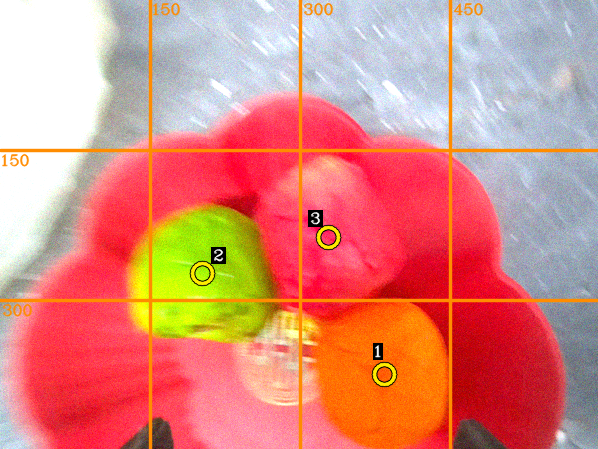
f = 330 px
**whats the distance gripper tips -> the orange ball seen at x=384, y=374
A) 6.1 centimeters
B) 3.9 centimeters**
A) 6.1 centimeters

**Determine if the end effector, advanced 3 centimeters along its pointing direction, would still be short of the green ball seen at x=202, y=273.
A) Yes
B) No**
A) Yes

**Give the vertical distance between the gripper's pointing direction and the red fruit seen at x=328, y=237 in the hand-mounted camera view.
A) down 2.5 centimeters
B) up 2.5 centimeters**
B) up 2.5 centimeters

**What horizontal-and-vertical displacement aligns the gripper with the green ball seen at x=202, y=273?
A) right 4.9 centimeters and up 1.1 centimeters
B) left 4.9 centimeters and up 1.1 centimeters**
B) left 4.9 centimeters and up 1.1 centimeters

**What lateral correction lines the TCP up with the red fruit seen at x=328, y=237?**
Right 0.7 centimeters.

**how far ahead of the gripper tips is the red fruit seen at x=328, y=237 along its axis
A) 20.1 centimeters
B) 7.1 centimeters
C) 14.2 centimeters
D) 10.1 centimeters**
B) 7.1 centimeters

